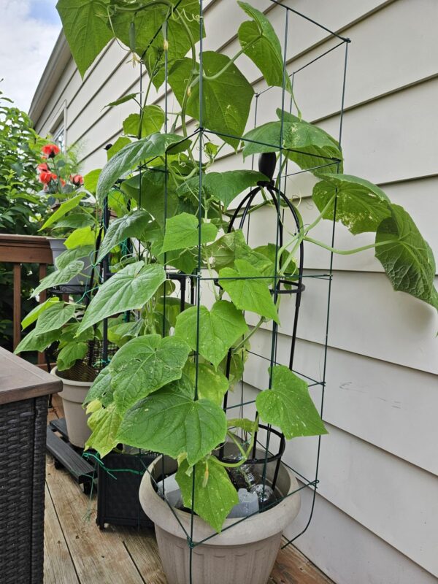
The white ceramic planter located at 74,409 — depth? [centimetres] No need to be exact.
Around 185 cm.
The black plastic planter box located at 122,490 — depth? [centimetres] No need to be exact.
Around 145 cm.
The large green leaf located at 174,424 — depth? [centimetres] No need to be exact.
Around 99 cm.
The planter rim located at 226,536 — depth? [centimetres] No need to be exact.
Around 109 cm.
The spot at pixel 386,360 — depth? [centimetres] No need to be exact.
Around 121 cm.
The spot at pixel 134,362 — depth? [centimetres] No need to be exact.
Around 102 cm.
